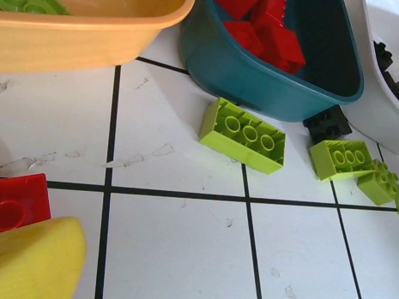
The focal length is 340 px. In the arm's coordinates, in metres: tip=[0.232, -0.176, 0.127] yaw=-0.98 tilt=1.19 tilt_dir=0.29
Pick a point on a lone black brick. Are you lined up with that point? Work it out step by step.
Lone black brick: pixel (328, 123)
Spot straight below the gripper: (109, 287)
Error right in the image ≈ 0.156 m
Error up in the image ≈ 0.146 m
Image right, in the arm's axes = (cos(yaw), sin(yaw)) = (cos(-0.98), sin(-0.98)) = (0.557, -0.830)
Image up, in the arm's axes = (-sin(yaw), cos(yaw)) = (0.830, 0.557)
Move = error right × image right + error up × image up = 0.156 × (0.557, -0.830) + 0.146 × (0.830, 0.557) = (0.208, -0.048) m
Target = tip + move = (0.232, -0.176) + (0.208, -0.048) = (0.440, -0.224) m
Distance to move = √(0.208² + (-0.048)²) = 0.213 m
Lined up (within 0.02 m)? 0.213 ≥ 0.02, so no
